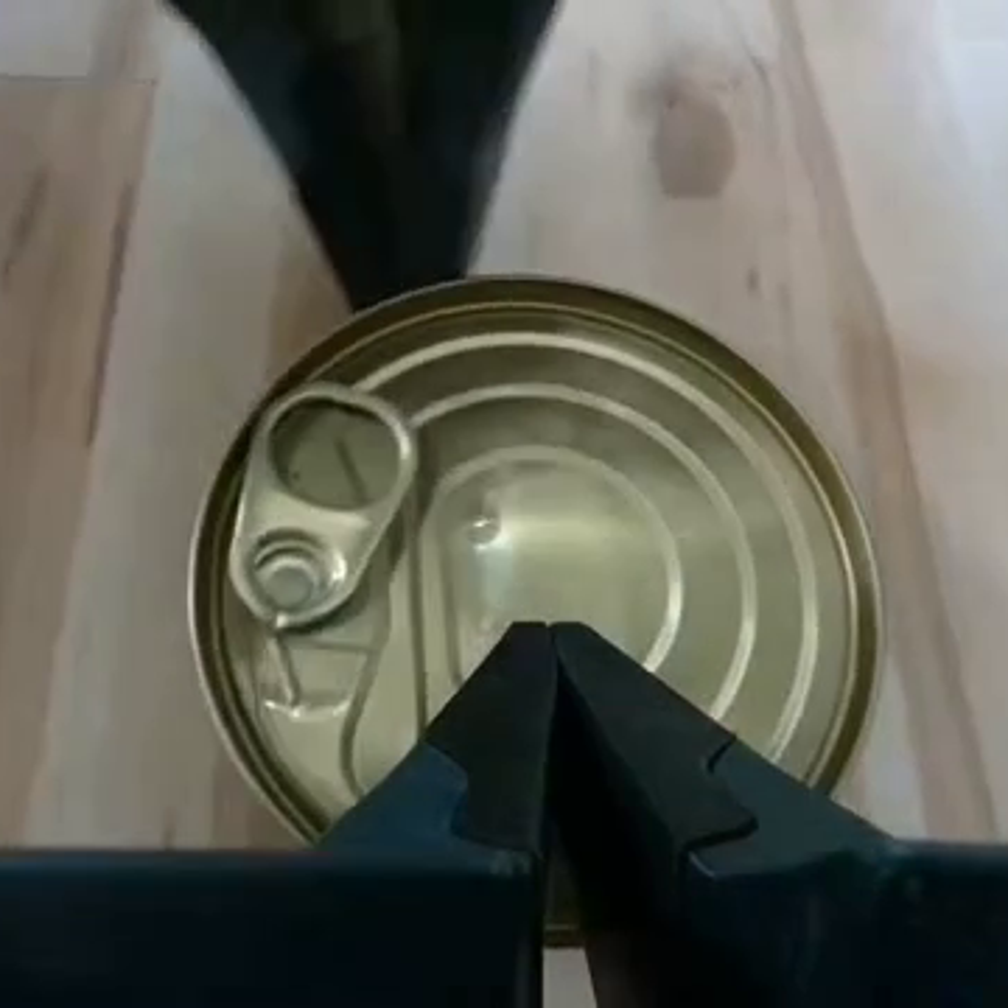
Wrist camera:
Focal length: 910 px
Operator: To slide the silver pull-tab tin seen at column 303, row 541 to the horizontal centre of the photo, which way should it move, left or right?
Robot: right
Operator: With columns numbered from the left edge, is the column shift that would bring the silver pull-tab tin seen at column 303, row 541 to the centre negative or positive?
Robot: positive
